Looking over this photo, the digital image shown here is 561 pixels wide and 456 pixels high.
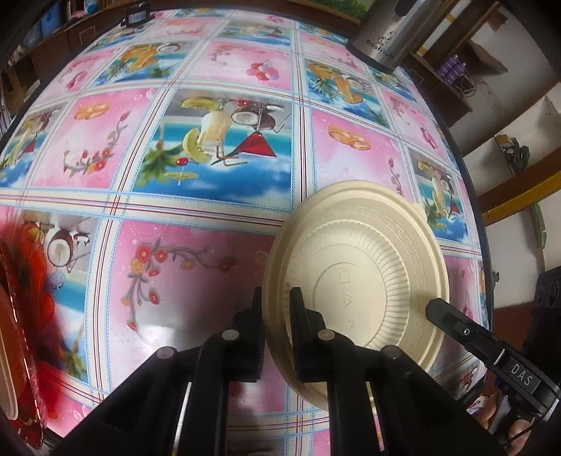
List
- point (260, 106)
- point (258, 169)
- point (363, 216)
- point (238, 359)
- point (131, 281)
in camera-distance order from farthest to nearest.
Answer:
point (260, 106), point (258, 169), point (363, 216), point (131, 281), point (238, 359)

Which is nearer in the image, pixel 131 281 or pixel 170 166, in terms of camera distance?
pixel 131 281

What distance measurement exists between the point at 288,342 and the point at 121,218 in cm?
13.7

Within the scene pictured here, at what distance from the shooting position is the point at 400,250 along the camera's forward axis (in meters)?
0.151

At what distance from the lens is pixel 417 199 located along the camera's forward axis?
214 mm

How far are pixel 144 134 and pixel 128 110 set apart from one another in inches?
1.90

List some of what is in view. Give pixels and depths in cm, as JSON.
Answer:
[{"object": "patterned tabletop", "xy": [210, 253], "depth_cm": 13.7}, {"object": "cream plate", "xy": [358, 267], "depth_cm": 15.2}]

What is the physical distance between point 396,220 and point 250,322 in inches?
4.89

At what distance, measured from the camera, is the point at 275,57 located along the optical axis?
0.230 m

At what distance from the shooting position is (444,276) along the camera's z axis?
0.130m

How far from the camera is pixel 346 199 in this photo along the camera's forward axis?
0.128 metres

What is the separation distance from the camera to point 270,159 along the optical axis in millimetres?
171

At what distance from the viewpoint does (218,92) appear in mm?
181

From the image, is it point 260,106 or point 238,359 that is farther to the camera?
point 260,106

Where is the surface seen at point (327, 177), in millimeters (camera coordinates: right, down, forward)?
(43, -53, 181)

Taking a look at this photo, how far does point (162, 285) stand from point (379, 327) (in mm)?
162

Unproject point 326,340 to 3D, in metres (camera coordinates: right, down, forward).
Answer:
(0.018, 0.039, 0.075)

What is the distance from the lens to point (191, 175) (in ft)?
0.488
